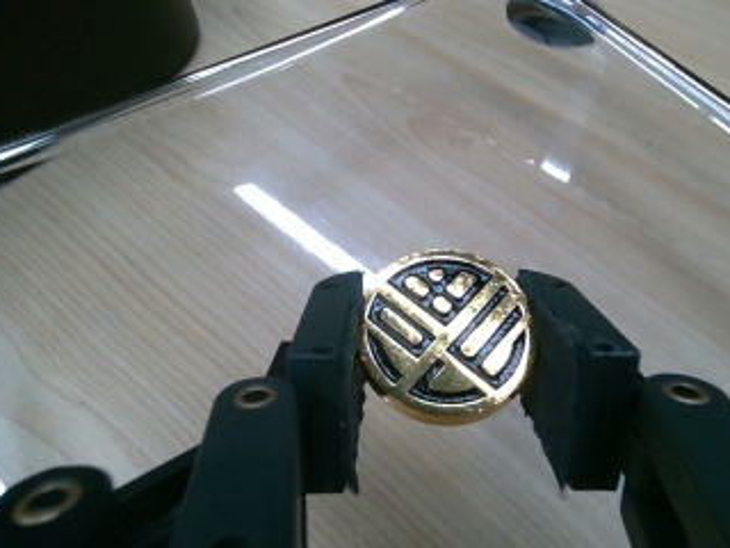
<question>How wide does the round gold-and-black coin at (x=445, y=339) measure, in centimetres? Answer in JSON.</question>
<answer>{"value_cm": 3.0}</answer>
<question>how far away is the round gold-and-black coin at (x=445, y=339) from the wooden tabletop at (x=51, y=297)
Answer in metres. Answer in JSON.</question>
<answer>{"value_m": 0.147}</answer>
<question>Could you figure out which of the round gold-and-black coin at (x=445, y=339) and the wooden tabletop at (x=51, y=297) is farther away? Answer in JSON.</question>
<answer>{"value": "wooden tabletop"}</answer>
